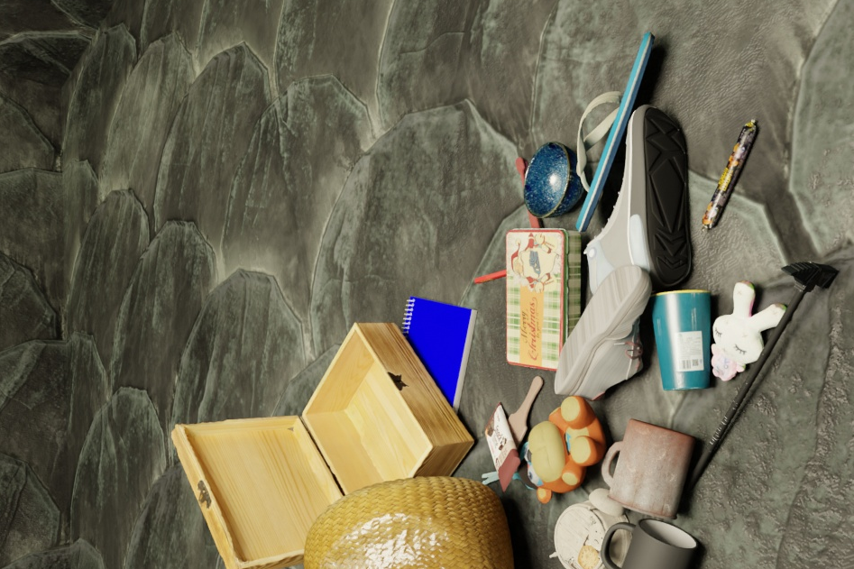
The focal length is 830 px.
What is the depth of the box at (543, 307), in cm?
121.1
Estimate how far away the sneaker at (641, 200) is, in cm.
113.3
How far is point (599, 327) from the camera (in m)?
1.044
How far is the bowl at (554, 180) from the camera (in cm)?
122.8
